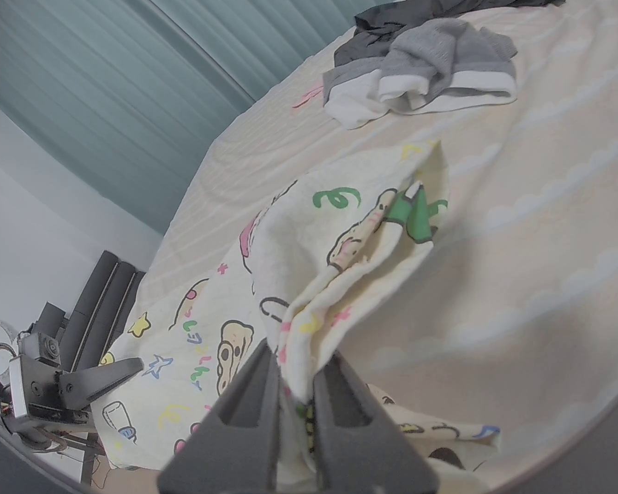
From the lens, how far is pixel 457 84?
226 mm

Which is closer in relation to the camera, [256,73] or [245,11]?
[245,11]

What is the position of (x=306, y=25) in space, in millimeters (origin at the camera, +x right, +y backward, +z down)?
(10, -1008, -1249)

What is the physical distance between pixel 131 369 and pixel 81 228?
228.0cm

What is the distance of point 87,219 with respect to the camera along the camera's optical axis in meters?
1.575

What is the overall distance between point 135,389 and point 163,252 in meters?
0.721

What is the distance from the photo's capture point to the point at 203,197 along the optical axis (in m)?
0.747

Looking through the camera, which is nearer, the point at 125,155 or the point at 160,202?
the point at 125,155

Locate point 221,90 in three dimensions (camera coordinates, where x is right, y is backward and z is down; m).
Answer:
(-0.558, -1.265, -1.000)

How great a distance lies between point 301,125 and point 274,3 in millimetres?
1112

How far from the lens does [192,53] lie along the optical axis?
1056mm

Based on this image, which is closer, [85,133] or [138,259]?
[85,133]

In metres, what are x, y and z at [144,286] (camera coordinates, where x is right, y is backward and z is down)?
(-0.538, -0.687, 0.147)

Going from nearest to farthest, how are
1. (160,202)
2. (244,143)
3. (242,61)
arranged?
(244,143) < (242,61) < (160,202)

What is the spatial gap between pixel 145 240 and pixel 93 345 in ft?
3.648

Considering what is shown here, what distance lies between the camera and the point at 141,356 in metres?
0.153

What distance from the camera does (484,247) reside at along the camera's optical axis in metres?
0.165

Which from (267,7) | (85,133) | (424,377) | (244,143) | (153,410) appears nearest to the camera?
(153,410)

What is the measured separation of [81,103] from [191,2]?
1134 millimetres

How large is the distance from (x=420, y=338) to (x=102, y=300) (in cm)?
225.1

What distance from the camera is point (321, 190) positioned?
97 millimetres

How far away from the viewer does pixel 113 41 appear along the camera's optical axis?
2.810 ft

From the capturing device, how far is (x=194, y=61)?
3.590 feet
